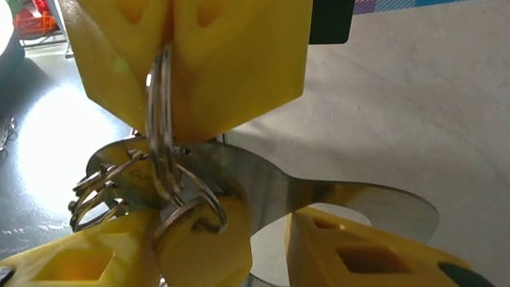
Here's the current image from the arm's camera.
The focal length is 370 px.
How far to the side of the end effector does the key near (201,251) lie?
5 millimeters left.
